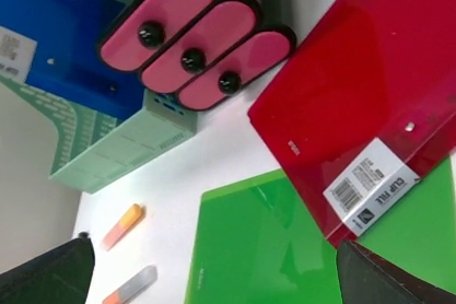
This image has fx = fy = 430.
(1) Quick one: is the green folder leftward of the tool tip? (yes/no)
Solution: no
(2) The green folder — how far ahead of the fingertips along the approach axis?
Solution: I'd say 12.1 centimeters.
